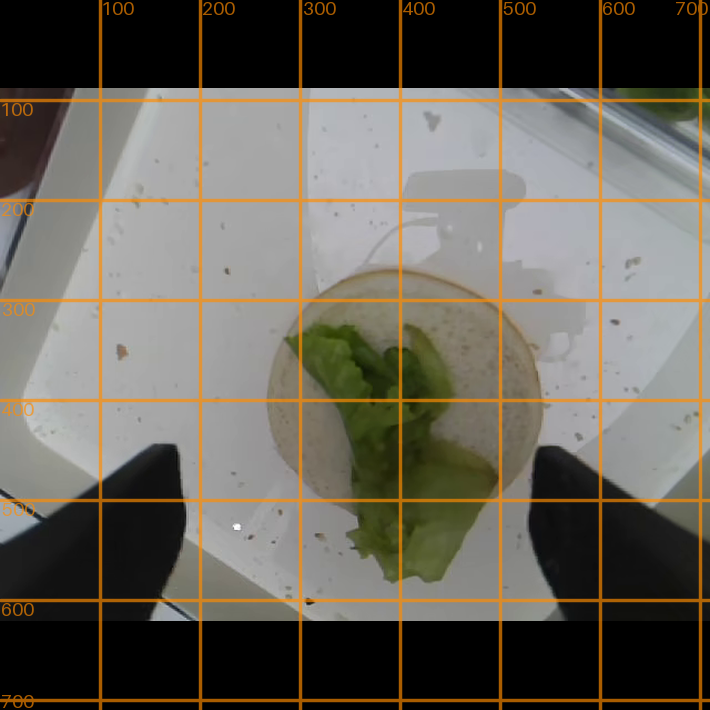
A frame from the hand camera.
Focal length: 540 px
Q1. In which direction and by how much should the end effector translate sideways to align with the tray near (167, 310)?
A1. 0.074 metres left

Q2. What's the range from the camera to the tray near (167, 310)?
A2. 0.215 metres

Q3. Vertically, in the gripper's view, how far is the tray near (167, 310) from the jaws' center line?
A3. 0.005 metres up

